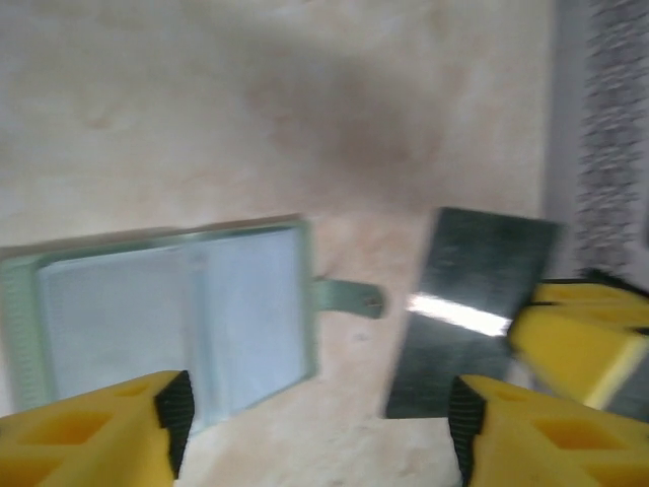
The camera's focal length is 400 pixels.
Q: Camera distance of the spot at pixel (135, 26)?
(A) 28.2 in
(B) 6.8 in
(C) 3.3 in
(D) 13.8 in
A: (B) 6.8 in
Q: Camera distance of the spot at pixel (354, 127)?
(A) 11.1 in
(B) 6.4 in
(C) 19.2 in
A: (A) 11.1 in
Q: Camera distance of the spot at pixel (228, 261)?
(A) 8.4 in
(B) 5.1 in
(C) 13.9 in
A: (A) 8.4 in
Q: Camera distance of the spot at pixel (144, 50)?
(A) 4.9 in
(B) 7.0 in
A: (B) 7.0 in
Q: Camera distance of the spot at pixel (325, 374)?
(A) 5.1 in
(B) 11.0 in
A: (B) 11.0 in
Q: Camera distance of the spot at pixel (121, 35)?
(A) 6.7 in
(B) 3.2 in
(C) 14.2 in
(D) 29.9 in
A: (A) 6.7 in
